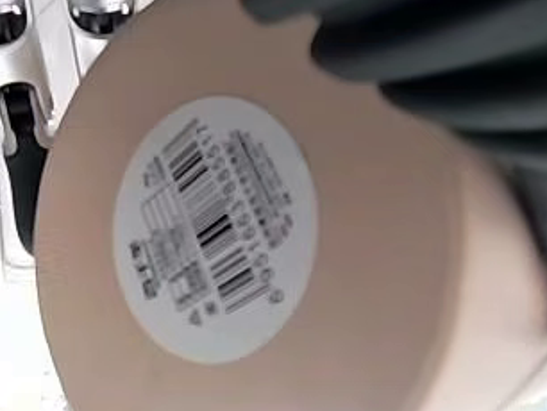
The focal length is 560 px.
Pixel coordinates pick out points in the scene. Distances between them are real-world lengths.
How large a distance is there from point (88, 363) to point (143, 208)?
0.102 feet

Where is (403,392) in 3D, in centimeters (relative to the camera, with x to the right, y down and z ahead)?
(1.5, 2.2, 6.7)

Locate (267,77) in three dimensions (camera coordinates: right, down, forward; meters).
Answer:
(-0.001, -0.017, 0.076)

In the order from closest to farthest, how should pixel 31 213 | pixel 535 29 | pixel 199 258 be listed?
pixel 535 29 < pixel 199 258 < pixel 31 213

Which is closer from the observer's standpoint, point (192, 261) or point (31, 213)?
point (192, 261)

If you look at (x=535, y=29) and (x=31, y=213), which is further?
(x=31, y=213)

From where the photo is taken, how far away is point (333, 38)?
0.212 ft

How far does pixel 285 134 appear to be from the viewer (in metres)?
0.074

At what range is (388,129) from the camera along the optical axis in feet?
0.224

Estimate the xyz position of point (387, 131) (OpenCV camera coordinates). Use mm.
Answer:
(13, -9, 68)

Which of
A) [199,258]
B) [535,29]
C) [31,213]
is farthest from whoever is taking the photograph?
[31,213]

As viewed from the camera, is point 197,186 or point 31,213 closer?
point 197,186

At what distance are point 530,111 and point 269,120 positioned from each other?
0.030 meters

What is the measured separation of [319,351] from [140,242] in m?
0.034

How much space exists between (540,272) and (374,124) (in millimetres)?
30

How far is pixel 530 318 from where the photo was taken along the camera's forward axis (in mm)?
78

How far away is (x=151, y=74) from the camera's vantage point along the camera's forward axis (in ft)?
0.281

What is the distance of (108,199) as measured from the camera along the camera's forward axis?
91mm

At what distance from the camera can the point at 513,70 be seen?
0.059 metres

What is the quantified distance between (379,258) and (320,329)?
1.2 cm

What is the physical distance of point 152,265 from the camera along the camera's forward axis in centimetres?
8.6

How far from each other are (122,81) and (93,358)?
4.8 cm

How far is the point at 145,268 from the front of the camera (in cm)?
8.7
